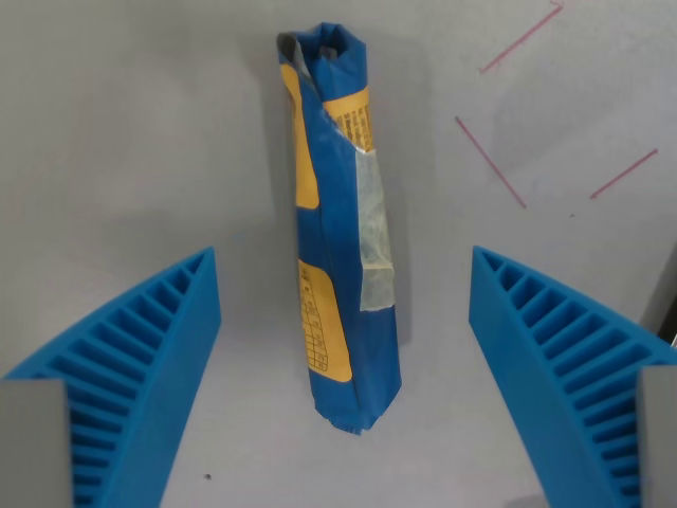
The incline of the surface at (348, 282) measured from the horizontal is 18 deg.
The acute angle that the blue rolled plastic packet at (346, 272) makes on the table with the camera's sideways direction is 85 deg.
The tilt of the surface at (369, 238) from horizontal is 27 deg.
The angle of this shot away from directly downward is 23 deg.
